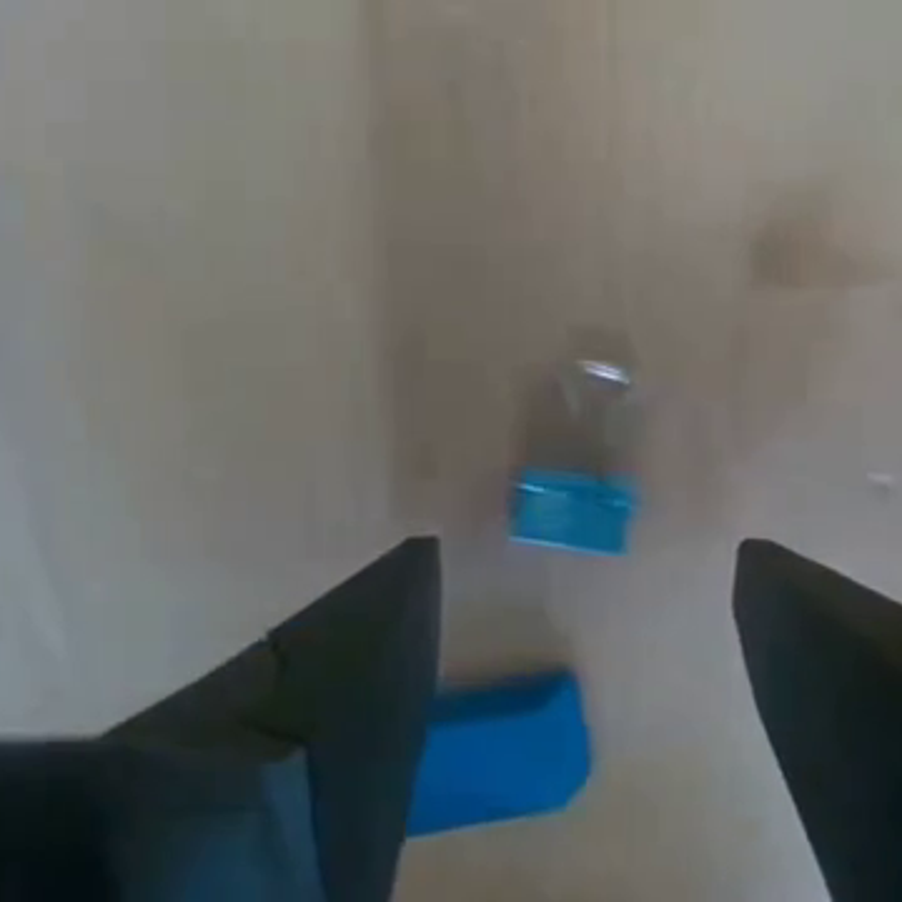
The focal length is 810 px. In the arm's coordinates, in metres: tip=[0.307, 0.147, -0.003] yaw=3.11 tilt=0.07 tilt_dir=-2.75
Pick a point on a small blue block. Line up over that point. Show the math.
Small blue block: at (572, 509)
Going straight down, the gripper lands at: (593, 564)
Gap right in the image ≈ -0.003 m
Gap up in the image ≈ 0.009 m
Image right, in the arm's axes = (cos(yaw), sin(yaw)) = (cos(3.11), sin(3.11)) = (-1.000, 0.032)
Image up, in the arm's axes = (-sin(yaw), cos(yaw)) = (-0.032, -1.000)
Move = gap right × image right + gap up × image up = -0.003 × (-1.000, 0.032) + 0.009 × (-0.032, -1.000) = (0.003, -0.009) m
Target = tip + move = (0.307, 0.147) + (0.003, -0.009) = (0.310, 0.138) m
Distance to move = √(0.003² + (-0.009)²) = 0.009 m
Already lined up (within 0.02 m)? 0.009 < 0.02, so yes
